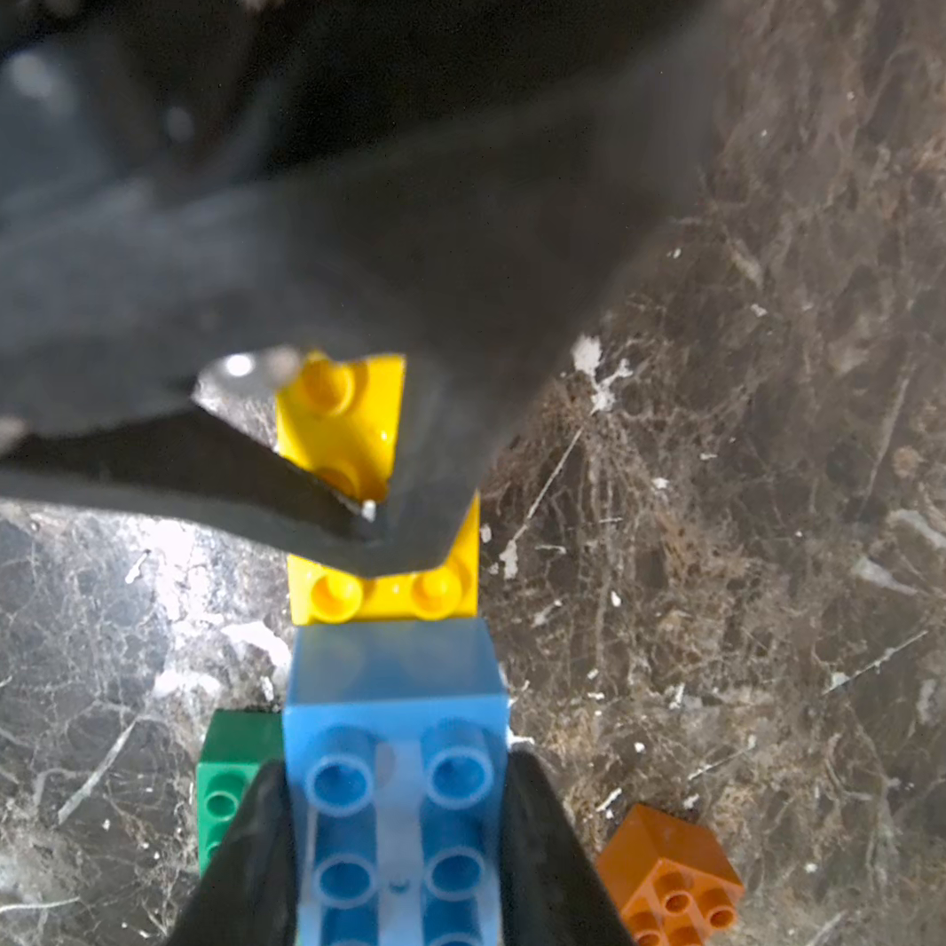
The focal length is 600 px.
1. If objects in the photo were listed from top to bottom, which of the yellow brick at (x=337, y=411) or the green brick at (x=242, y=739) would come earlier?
The yellow brick.
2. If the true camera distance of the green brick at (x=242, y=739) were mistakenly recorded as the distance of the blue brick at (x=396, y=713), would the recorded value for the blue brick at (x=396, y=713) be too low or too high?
Too high.
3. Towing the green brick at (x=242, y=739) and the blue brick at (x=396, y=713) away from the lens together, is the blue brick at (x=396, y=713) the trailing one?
Yes.
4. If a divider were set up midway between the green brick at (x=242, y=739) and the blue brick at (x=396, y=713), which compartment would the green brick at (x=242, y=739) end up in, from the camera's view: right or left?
Left.
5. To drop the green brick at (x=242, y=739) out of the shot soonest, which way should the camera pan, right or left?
Right.
